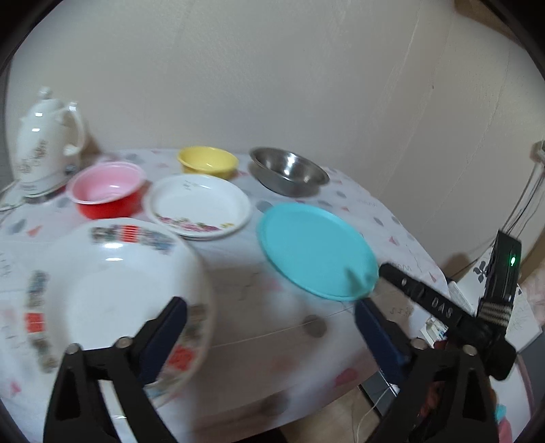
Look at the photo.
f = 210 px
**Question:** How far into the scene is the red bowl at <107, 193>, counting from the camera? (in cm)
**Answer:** I'd estimate 26.1 cm.

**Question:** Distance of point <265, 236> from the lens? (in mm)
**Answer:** Around 299 mm.

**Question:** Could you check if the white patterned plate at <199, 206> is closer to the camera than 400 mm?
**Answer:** Yes

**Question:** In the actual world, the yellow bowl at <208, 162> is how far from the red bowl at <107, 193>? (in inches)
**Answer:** Close to 8.7 in.

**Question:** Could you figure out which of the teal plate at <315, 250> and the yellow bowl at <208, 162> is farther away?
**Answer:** The more distant is the yellow bowl.

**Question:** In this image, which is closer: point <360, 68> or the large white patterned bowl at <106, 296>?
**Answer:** The large white patterned bowl at <106, 296> is closer to the camera.

